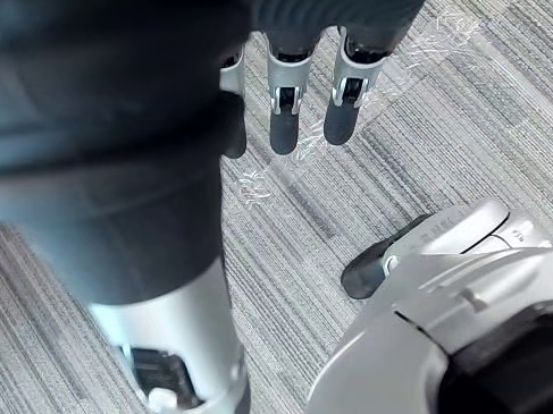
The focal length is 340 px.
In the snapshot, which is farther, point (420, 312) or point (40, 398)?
point (40, 398)

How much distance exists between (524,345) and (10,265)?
93.2 cm

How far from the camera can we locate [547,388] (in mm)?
107

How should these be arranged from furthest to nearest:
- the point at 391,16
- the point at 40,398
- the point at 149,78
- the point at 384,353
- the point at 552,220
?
the point at 40,398, the point at 552,220, the point at 384,353, the point at 391,16, the point at 149,78

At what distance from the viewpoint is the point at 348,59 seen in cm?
14.8

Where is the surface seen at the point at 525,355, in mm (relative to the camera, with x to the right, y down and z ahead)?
(81, 49, 116)

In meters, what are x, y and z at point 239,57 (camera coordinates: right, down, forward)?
(-0.015, -0.058, 0.136)

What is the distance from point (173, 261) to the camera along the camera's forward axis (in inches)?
2.22

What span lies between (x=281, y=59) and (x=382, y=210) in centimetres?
46.7

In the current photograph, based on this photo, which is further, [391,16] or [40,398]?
[40,398]

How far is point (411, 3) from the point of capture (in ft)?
0.31

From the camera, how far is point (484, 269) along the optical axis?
0.509 feet

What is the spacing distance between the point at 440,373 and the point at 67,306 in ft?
2.60

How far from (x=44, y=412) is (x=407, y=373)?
91.0 cm

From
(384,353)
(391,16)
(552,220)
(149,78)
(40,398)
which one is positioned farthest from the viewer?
(40,398)

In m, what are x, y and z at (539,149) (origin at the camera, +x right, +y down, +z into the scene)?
(0.392, -0.085, 0.556)

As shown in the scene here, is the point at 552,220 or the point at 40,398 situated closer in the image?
the point at 552,220

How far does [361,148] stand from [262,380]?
446 millimetres

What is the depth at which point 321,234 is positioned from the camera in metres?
0.60

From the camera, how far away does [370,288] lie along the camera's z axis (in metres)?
0.53

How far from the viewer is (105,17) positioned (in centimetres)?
4.1

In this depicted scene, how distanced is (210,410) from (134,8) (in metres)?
0.07

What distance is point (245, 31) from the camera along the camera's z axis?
0.208 feet
